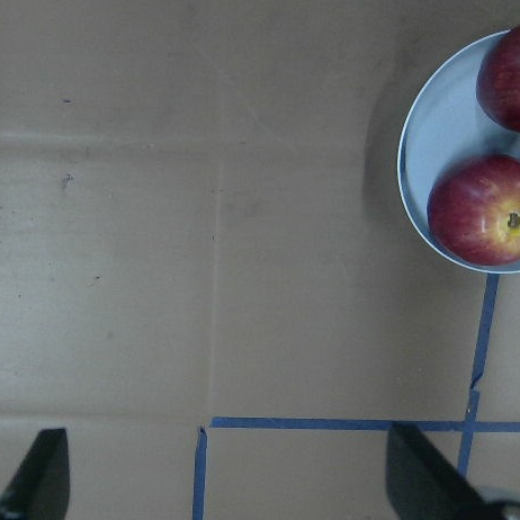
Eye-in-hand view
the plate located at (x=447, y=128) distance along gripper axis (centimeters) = 25.6
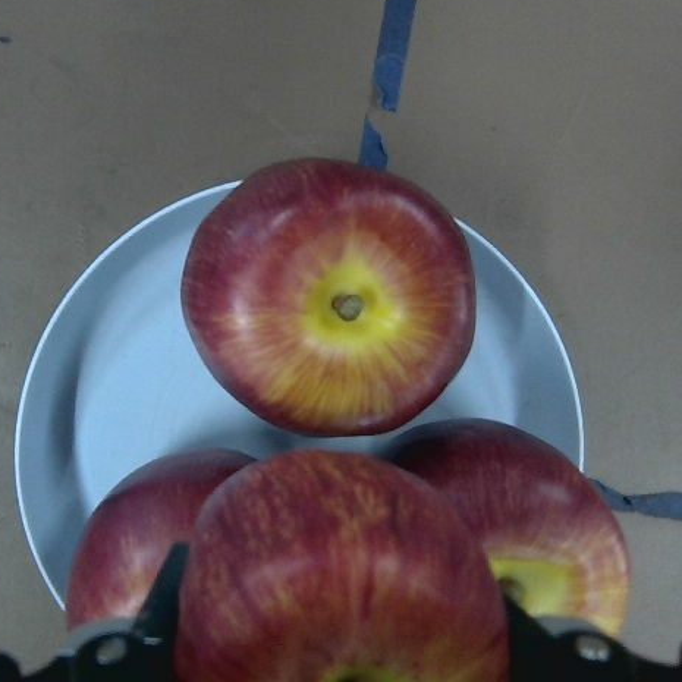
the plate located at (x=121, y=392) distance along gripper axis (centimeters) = 7.5
